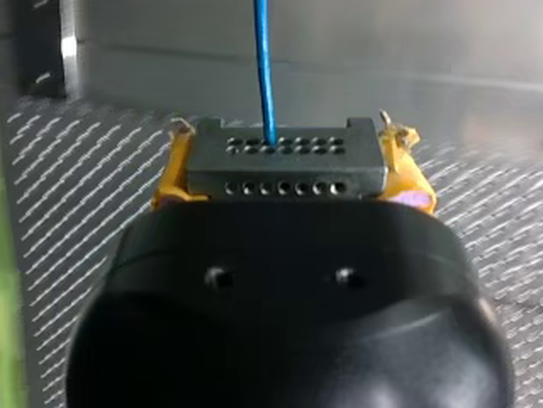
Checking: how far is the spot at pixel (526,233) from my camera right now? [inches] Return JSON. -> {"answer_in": 17.4}
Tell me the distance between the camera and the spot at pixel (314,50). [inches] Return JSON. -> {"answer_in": 16.2}
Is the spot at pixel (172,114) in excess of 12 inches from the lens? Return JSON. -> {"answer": true}
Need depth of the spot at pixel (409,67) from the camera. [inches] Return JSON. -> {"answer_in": 15.9}
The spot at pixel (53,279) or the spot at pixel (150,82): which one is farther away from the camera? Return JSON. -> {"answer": "spot at pixel (53,279)"}
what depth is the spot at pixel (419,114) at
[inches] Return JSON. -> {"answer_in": 16.4}
